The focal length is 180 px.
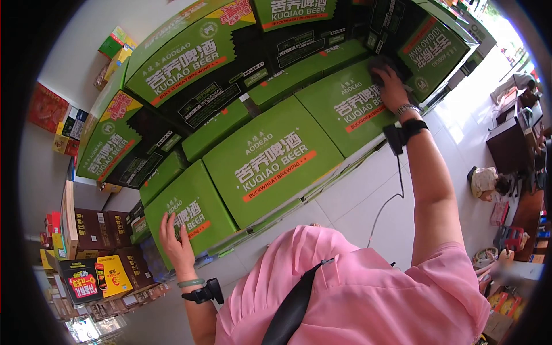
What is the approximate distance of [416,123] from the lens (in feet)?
0.940

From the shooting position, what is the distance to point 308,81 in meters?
0.426

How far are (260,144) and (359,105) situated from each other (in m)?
0.263

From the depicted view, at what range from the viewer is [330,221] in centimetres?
140.7

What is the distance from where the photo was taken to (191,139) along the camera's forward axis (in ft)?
1.375

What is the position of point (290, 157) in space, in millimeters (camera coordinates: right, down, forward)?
(4, -51, 382)

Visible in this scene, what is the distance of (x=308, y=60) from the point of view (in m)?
0.424

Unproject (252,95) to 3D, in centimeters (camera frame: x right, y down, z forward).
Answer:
(-9.7, -22.5, 42.1)

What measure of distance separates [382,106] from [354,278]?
40.4 centimetres

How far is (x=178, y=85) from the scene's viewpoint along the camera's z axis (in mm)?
272

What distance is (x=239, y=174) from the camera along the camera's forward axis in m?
0.389

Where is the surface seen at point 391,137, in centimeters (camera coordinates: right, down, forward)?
(22.8, -9.7, 34.0)

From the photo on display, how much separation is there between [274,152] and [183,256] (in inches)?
12.91

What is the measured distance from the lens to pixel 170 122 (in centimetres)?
34.1

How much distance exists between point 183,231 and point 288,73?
1.624ft

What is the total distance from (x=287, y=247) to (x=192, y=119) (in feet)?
1.267

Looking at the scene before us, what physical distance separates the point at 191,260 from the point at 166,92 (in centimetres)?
38.3

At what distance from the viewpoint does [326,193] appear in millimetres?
1339
